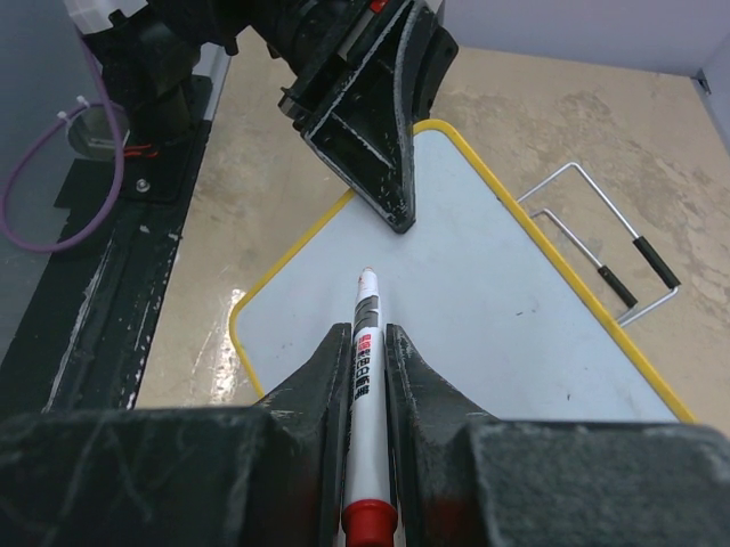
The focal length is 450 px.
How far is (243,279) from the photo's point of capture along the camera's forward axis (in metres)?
0.441

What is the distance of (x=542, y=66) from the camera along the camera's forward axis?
26.44 inches

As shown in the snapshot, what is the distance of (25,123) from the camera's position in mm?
494

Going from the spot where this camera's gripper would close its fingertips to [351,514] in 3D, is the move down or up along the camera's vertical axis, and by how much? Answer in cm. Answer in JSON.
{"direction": "down", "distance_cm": 2.4}

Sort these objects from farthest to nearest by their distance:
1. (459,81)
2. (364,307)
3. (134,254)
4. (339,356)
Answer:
(459,81) > (134,254) > (364,307) > (339,356)

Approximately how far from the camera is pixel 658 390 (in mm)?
196

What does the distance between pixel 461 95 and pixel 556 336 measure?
49.3 centimetres

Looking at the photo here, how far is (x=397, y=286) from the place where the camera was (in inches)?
9.97

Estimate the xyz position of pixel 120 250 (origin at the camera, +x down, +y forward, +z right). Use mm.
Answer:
(-30, 434, -248)

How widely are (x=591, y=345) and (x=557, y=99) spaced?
542 millimetres

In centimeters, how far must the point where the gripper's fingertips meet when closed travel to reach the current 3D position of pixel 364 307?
1.0

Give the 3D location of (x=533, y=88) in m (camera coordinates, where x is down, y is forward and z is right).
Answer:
(-0.278, 0.644, 0.230)

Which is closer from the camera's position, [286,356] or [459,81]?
[286,356]

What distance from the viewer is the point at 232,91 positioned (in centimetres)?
56.6

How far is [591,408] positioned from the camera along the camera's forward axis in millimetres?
204

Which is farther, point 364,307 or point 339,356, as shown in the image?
point 364,307

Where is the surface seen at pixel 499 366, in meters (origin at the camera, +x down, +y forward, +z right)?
(0.042, 0.222, 0.062)

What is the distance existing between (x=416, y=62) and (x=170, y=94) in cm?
31.1

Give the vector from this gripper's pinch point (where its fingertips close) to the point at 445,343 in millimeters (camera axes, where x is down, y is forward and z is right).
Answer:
(15, 86, 39)

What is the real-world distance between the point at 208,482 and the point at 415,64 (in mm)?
256

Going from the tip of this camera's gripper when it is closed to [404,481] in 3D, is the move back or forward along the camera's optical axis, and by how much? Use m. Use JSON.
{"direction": "back", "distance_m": 0.082}

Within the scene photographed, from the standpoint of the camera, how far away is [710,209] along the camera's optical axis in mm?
568

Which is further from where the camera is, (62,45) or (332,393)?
(62,45)

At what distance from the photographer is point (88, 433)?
0.033m

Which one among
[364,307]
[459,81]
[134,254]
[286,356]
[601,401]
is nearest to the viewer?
[364,307]

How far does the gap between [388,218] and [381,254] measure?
0.074 feet

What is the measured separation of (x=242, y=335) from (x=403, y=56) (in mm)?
207
